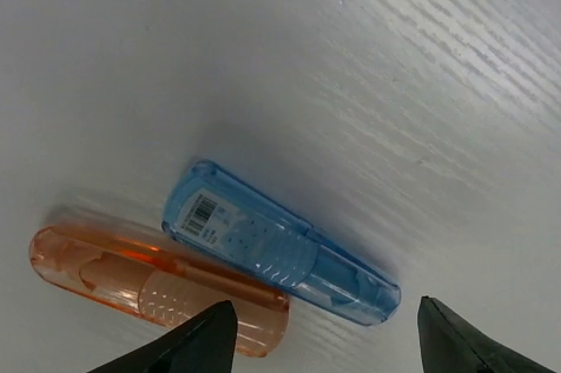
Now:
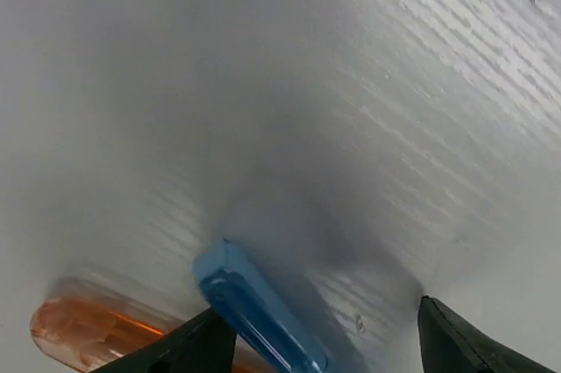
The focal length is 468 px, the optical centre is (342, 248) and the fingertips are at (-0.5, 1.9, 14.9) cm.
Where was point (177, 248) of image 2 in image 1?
[160, 168]
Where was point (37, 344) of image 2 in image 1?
[37, 271]
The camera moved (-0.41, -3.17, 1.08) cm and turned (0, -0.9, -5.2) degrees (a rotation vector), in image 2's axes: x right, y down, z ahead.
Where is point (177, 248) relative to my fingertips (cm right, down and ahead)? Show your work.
Match in image 1: (160, 168)
Lens distortion: small
Corrected for the turn = (160, 168) rotated by (0, 0.9, 5.2) degrees = (176, 153)
Shift in y = 153 - 248 = -95 px
Pixels from centre = 153 - 248 = -95 px
Depth = (focal length * move down - pixels from centre * move ahead) / shift = (468 * (-3.17) - (-95) * 1.08) / (-95) = (-1483.56 - (-102.6)) / (-95) = -1380.96 / (-95) = 14.5 cm
Right of the camera = (x - centre x) * depth / focal length = (177 - 342) * 14.5 / 468 = -5.1 cm
Down from the camera = (y - centre y) * depth / focal length = (248 - 248) * 14.5 / 468 = 0.0 cm
From the fingertips = (right, down, depth) - fingertips = (-5.1, 0.0, 14.5) - (-0.5, 1.9, 14.9) = (-4.6, -1.9, -0.4) cm
Between the fingers? maybe
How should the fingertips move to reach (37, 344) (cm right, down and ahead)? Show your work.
Match in image 1: (37, 271)
Lens distortion: small
Corrected for the turn = (37, 271) rotated by (0, 0.9, 5.2) degrees = (47, 244)
Shift in y = 244 - 344 = -100 px
Pixels from centre = 244 - 248 = -4 px
Depth = (focal length * move down - pixels from centre * move ahead) / shift = (468 * (-3.17) - (-4) * 1.08) / (-100) = (-1483.56 - (-4.32)) / (-100) = -1479.24 / (-100) = 14.8 cm
Right of the camera ~ -9.8 cm
Down from the camera ~ 3.1 cm
From the fingertips = (right, down, depth) - fingertips = (-9.8, 3.1, 14.8) - (-0.5, 1.9, 14.9) = (-9.3, 1.2, -0.1) cm
Between the fingers? no
